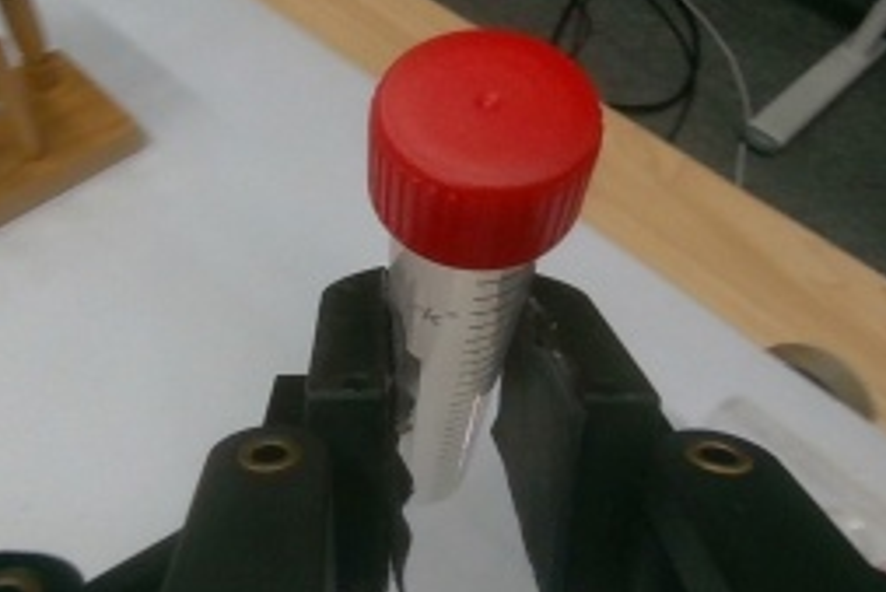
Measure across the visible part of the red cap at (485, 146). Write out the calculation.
True size ≈ 1.9 cm
Opposite edges: (485, 33), (485, 267)
Size in pixels = 267 − 33 = 234 px
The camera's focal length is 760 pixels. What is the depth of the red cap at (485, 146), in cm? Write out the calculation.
Depth = focal length × true size ÷ size in pixels = 760 × 1.9 ÷ 234 = 6.2 cm
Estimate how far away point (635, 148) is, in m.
0.39
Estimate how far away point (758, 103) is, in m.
1.36
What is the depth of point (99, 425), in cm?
26.6
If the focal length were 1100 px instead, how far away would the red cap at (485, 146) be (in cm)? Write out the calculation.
Depth = focal length × true size ÷ size in pixels = 1100 × 1.9 ÷ 234 = 8.9 cm
